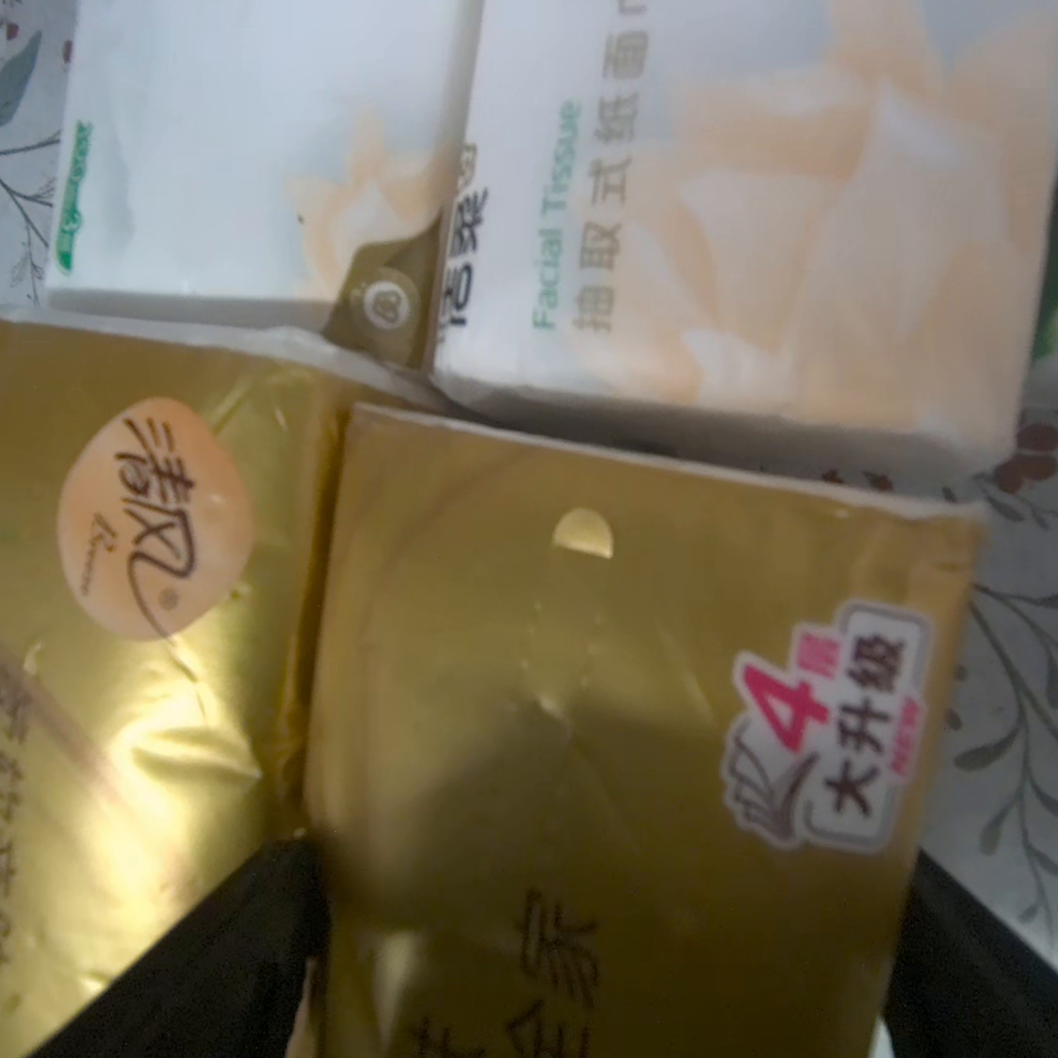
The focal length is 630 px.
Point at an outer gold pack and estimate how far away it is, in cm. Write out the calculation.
Pixel: (628, 700)
Edges: (312, 747), (916, 849)
Size in pixels = √((916 - 312)² + (849 - 747)²) = 613 px
Real size ≈ 7.6 cm
Depth = focal length × real size / size in pixels = 630 × 7.6 / 613 = 7.8 cm
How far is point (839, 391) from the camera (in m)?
0.08
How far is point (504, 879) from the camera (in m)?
0.07
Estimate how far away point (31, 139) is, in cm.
21.2
